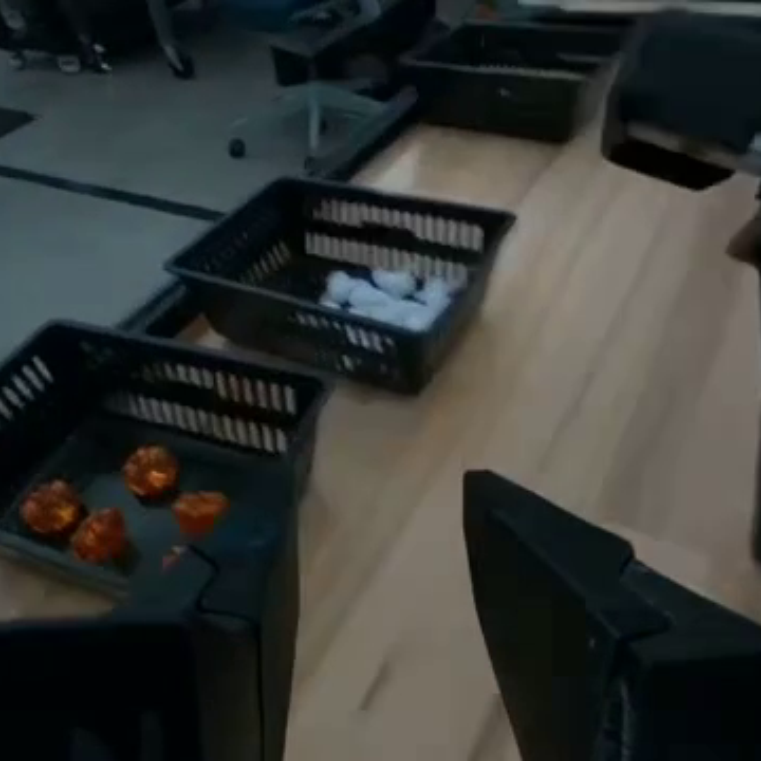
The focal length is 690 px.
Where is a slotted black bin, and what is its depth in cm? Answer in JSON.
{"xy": [313, 229], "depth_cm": 41.8}
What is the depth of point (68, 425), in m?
0.33
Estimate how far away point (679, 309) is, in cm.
36.4
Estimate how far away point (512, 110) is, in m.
0.53
